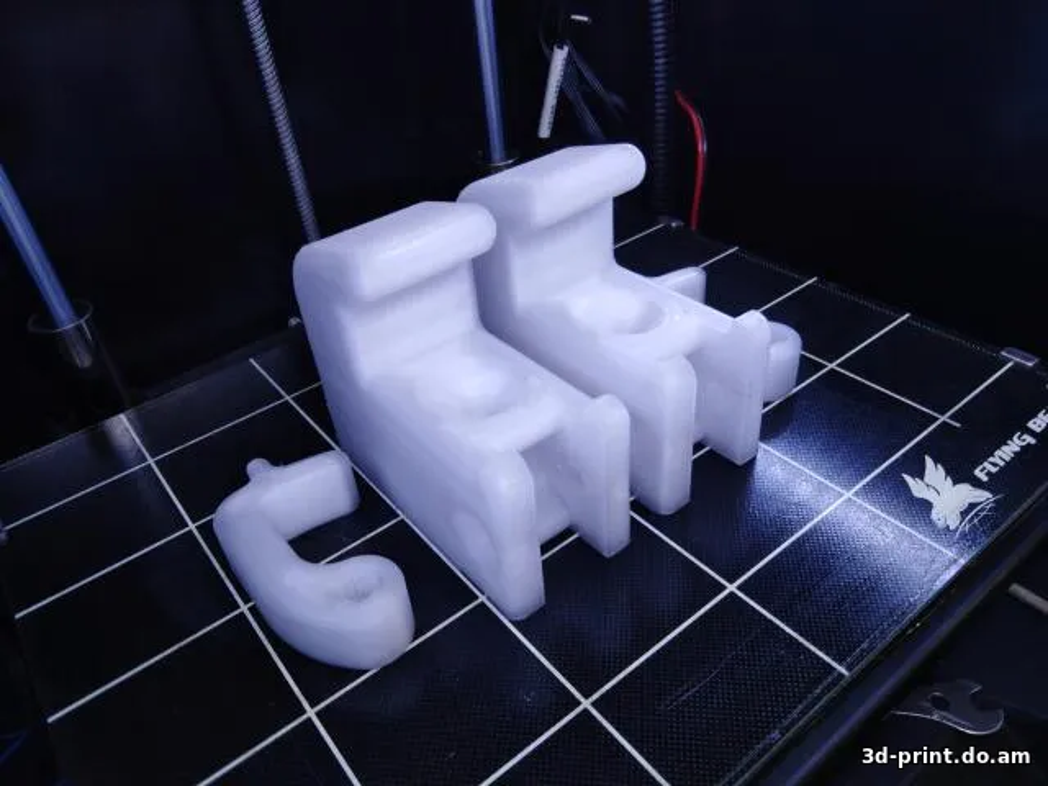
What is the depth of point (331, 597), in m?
0.172
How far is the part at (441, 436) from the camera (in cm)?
18.5
